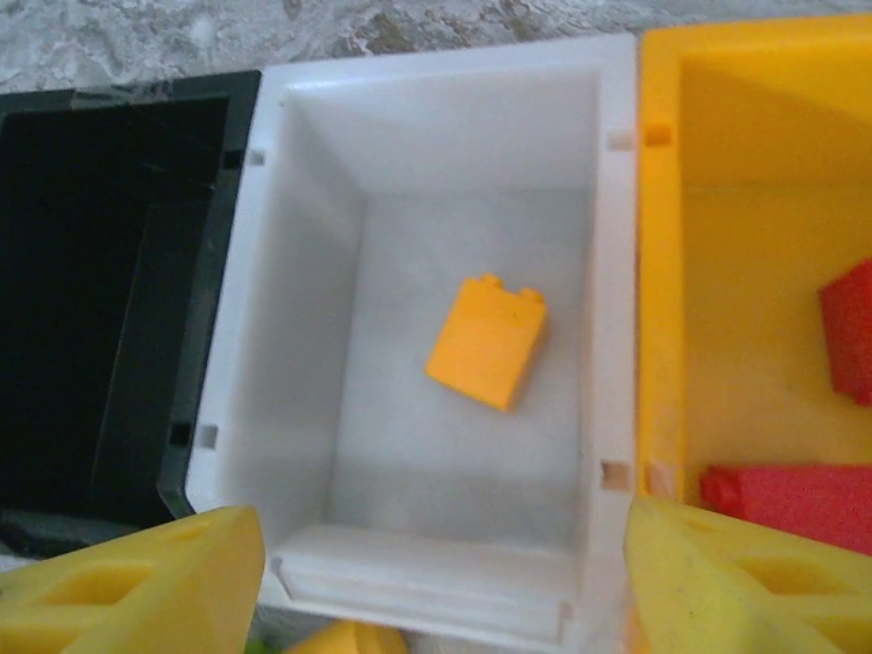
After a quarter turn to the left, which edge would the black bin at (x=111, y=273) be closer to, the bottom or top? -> bottom
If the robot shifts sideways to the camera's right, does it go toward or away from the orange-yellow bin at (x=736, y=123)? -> toward
